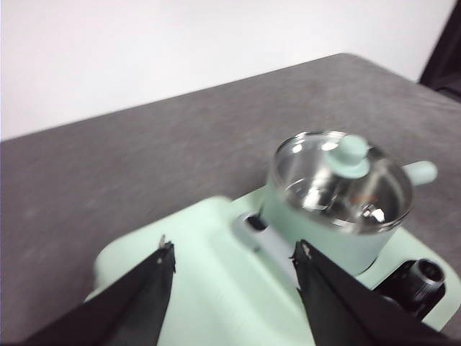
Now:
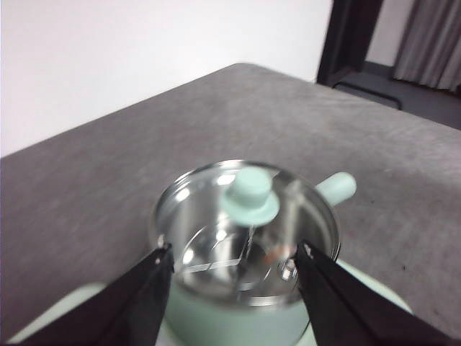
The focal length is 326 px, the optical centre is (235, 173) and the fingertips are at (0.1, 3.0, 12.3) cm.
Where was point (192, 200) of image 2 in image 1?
[301, 156]
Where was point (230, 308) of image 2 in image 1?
[320, 223]
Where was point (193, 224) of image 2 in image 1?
[297, 173]
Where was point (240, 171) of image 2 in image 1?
[345, 138]
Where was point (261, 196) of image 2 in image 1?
[358, 157]
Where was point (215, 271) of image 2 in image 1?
[306, 210]
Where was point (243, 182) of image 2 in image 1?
[347, 144]
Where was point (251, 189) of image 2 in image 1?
[352, 149]
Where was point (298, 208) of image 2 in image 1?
[379, 178]
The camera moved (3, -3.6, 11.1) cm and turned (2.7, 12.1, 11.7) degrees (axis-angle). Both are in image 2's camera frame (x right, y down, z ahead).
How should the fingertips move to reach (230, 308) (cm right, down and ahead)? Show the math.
Match in image 1: (320, 223)
Lens distortion: small
Corrected for the turn = (320, 223) rotated by (-2.7, -12.1, -11.7) degrees = (260, 226)
Disparity in y = 226 − 308 = -82 px
Pixels from centre = 226 − 173 = 53 px
Depth = (focal length × move down − pixels from centre × move ahead) ÷ disparity = (326 × (-3.6) − 53 × 11.1) ÷ (-82) = (-1173.6 − 588.3) ÷ (-82) = -1761.9 ÷ (-82) = 21.5 cm
Right of the camera = (x − centre x) × depth ÷ focal length = (230 − 235) × 21.5 ÷ 326 = -0.3 cm
Down from the camera = (y − centre y) × depth ÷ focal length = (308 − 173) × 21.5 ÷ 326 = 8.9 cm
Offset = (right, down, depth) − fingertips = (-0.3, 8.9, 21.5) − (0.1, 3.0, 12.3) = (-0.4, 5.9, 9.2) cm
Between the fingers? no
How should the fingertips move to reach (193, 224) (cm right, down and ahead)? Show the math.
Match in image 1: (297, 173)
Lens distortion: small
Corrected for the turn = (297, 173) rotated by (-2.7, -12.1, -11.7) degrees = (228, 183)
Disparity in y = 183 − 224 = -41 px
Pixels from centre = 183 − 173 = 10 px
Depth = (focal length × move down − pixels from centre × move ahead) ÷ disparity = (326 × (-3.6) − 10 × 11.1) ÷ (-41) = (-1173.6 − 111) ÷ (-41) = -1284.6 ÷ (-41) = 31.3 cm
Right of the camera = (x − centre x) × depth ÷ focal length = (193 − 235) × 31.3 ÷ 326 = -4.0 cm
Down from the camera = (y − centre y) × depth ÷ focal length = (224 − 173) × 31.3 ÷ 326 = 4.9 cm
Offset = (right, down, depth) − fingertips = (-4.0, 4.9, 31.3) − (0.1, 3.0, 12.3) = (-4.1, 1.9, 19.0) cm
Between the fingers? no
